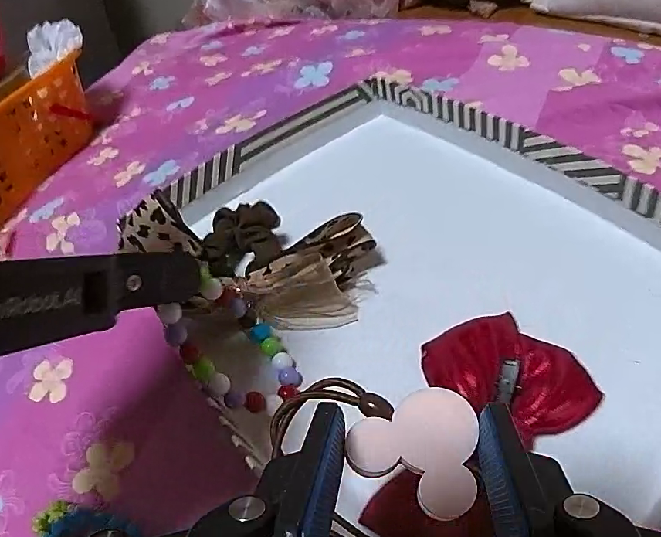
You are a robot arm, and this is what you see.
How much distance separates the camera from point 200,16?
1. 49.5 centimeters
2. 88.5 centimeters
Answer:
2
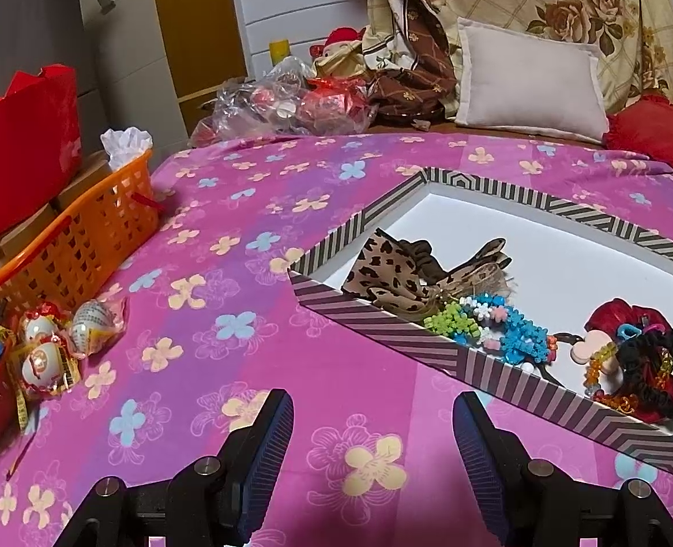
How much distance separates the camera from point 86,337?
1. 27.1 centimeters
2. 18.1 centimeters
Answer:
1
